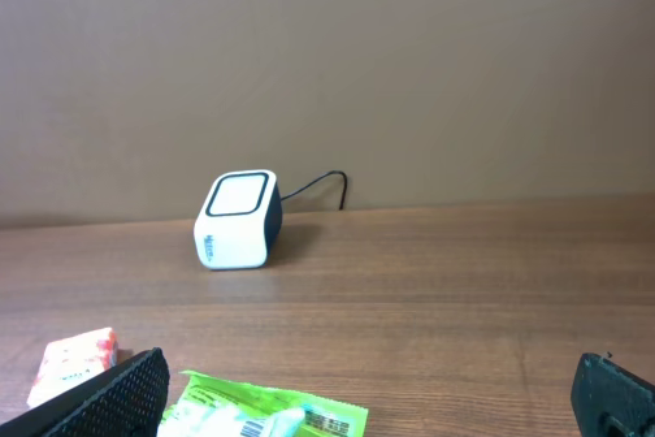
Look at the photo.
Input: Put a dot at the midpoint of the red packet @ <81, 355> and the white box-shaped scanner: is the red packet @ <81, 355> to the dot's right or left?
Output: Left
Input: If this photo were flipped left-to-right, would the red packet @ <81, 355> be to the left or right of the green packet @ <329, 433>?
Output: Right
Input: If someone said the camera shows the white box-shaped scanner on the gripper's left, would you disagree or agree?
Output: Agree
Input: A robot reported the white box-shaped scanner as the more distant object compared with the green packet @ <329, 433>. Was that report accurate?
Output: Yes
